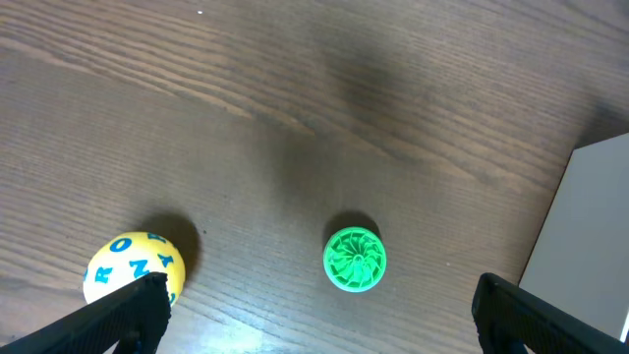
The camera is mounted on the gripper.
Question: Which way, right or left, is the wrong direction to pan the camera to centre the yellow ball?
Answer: Right.

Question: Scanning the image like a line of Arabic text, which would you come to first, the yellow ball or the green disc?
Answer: The green disc.

